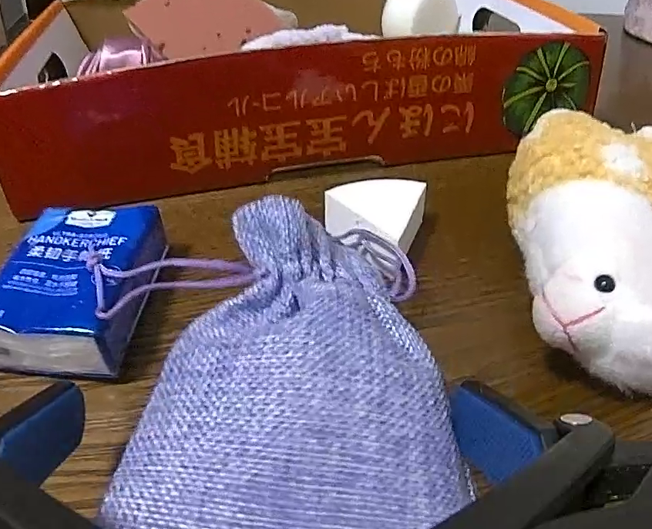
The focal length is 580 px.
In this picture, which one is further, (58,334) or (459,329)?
(459,329)

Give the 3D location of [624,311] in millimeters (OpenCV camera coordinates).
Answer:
(87, 14, 152)

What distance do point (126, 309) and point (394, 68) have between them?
16.1cm

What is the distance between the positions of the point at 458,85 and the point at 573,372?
5.99 inches

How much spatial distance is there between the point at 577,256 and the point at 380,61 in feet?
0.44

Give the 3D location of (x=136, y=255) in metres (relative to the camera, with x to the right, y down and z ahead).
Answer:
(-0.068, -0.003, 0.200)

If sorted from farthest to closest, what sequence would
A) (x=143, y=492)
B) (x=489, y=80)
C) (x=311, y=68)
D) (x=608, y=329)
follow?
(x=489, y=80) > (x=311, y=68) > (x=608, y=329) > (x=143, y=492)

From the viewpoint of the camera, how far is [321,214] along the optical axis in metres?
0.26

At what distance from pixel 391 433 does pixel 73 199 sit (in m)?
0.20

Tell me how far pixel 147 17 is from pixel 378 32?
21.2 centimetres

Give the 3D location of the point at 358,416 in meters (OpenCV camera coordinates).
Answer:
(0.007, 0.033, 0.123)

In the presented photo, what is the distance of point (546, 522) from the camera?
0.07m

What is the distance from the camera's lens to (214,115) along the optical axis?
0.820 ft

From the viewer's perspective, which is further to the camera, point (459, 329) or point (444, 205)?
point (444, 205)

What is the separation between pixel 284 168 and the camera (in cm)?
27.7

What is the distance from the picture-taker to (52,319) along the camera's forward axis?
169 mm

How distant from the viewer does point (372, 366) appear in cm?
13.6

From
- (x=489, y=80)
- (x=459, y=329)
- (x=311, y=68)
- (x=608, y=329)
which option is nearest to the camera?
(x=608, y=329)

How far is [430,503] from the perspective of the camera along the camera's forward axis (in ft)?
0.36

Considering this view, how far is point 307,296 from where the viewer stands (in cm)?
15.1

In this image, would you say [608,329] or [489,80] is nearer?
[608,329]

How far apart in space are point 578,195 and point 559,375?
6.1 cm

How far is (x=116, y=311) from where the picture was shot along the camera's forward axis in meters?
0.18
